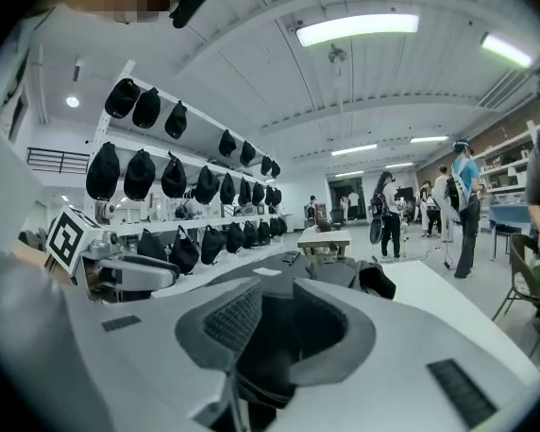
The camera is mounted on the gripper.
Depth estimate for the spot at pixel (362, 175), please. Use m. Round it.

I'd estimate 4.37 meters.

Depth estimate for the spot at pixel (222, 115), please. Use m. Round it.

I'd estimate 2.19 meters.

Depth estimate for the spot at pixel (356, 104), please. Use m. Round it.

I'd estimate 1.83 meters.

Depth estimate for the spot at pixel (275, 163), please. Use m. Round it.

I'd estimate 1.96 meters.

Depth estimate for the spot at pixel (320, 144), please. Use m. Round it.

I'd estimate 3.56 meters.

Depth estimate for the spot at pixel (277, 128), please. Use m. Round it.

I'd estimate 2.59 meters.

